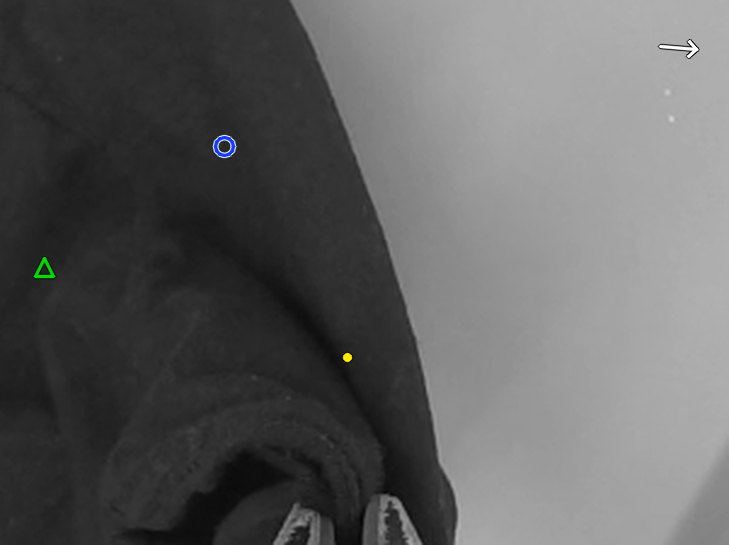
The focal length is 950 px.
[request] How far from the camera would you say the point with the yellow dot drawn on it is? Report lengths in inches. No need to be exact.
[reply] The distance from the camera to the point with the yellow dot drawn on it is 8 in.
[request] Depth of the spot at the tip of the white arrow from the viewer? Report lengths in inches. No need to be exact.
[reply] Along the camera's viewing axis, the spot at the tip of the white arrow is 13 in out.
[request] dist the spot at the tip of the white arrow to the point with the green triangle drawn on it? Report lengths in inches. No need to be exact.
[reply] Going straight from the spot at the tip of the white arrow to the point with the green triangle drawn on it covers 9 in.
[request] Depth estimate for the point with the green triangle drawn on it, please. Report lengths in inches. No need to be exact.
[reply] Relative to the camera, the point with the green triangle drawn on it sits at a depth of 11 in.
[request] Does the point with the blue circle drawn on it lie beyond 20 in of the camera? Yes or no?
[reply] No.
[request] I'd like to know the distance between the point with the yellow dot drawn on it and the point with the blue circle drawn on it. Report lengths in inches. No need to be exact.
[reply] As the crow flies, the point with the yellow dot drawn on it to the point with the blue circle drawn on it is 3 in.
